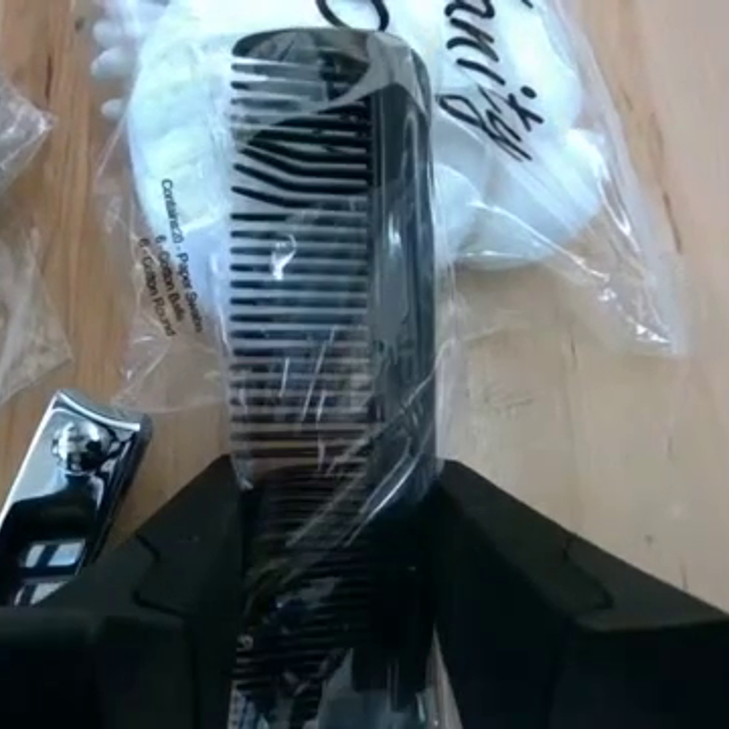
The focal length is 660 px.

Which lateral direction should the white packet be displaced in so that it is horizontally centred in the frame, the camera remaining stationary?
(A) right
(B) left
B

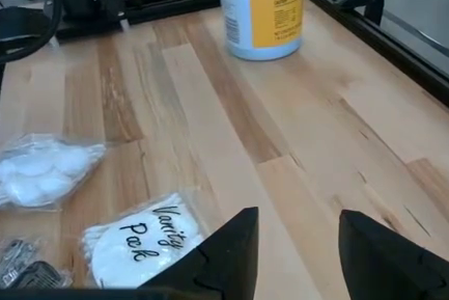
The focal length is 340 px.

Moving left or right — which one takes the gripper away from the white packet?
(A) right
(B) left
A

